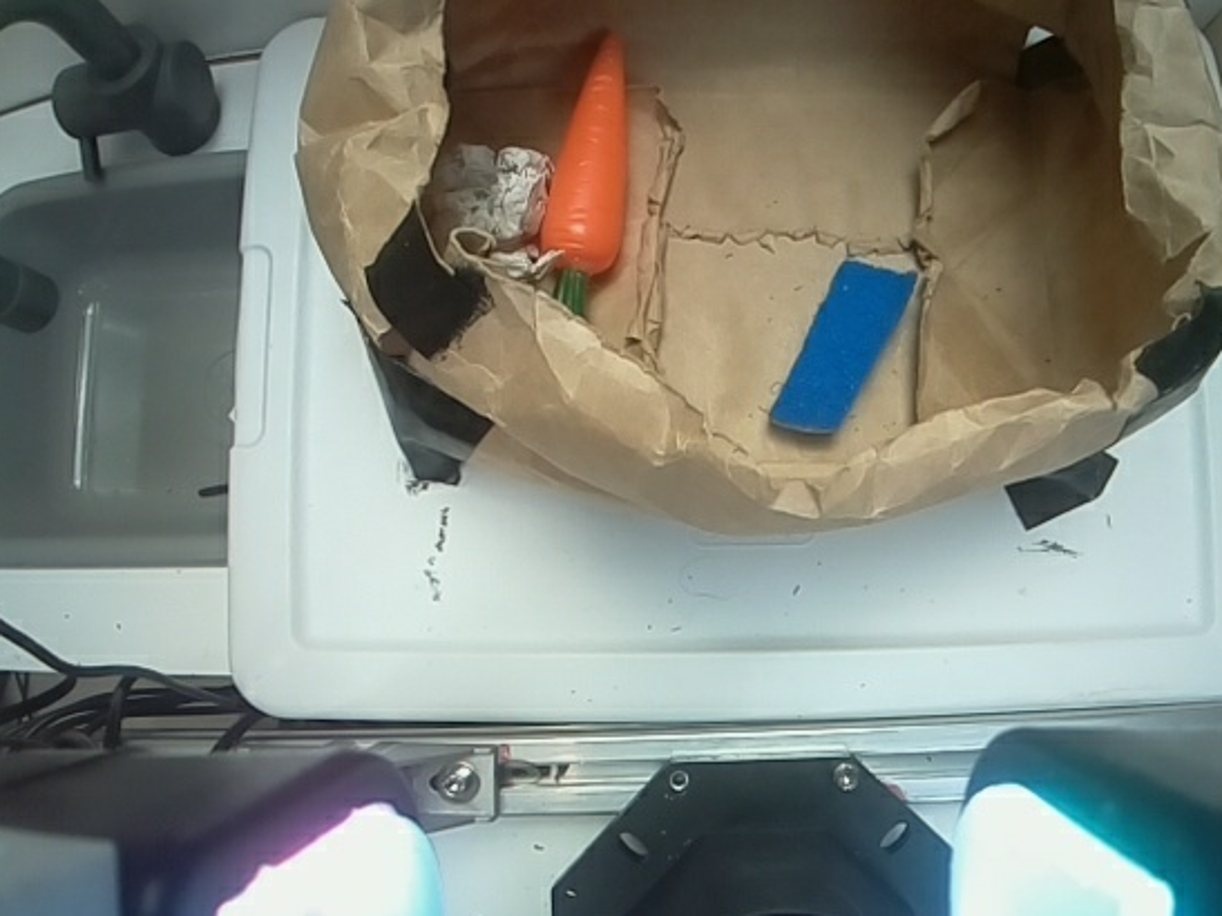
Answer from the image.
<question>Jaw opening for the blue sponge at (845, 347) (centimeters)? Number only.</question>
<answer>3</answer>
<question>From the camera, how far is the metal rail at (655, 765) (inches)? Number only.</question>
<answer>11</answer>
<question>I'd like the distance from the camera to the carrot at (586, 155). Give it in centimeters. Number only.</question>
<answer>27</answer>
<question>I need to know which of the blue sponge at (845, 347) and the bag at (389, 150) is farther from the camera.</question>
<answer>blue sponge</answer>
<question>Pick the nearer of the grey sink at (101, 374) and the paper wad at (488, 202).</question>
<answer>paper wad</answer>
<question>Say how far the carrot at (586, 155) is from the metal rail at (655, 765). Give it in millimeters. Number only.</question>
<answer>231</answer>
